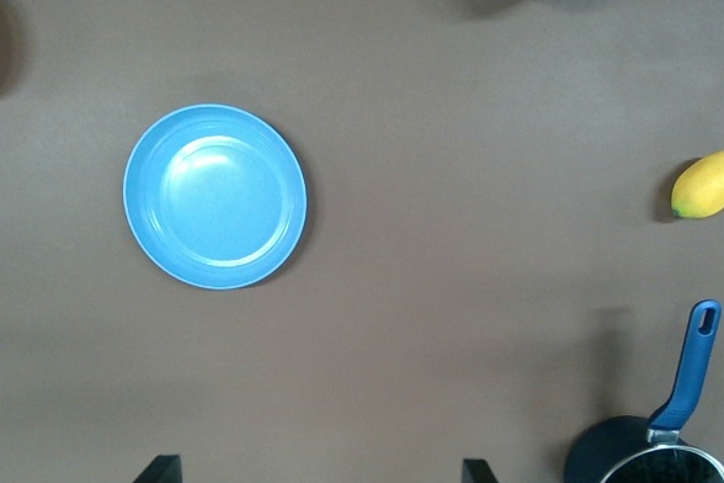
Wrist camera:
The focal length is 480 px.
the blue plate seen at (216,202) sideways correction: 14.6cm to the left
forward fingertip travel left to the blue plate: 39.4cm
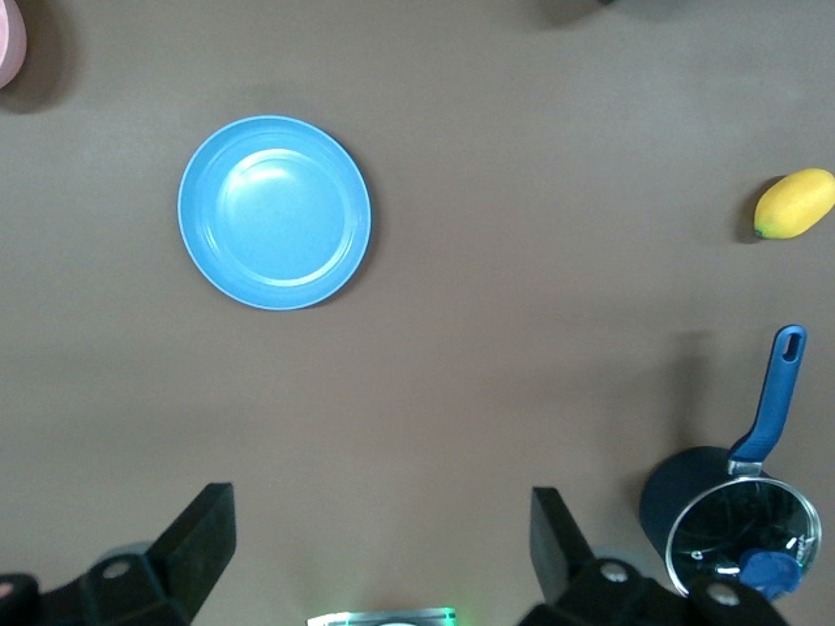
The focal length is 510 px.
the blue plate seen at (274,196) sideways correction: 14.2cm to the left
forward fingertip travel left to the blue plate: 39.5cm
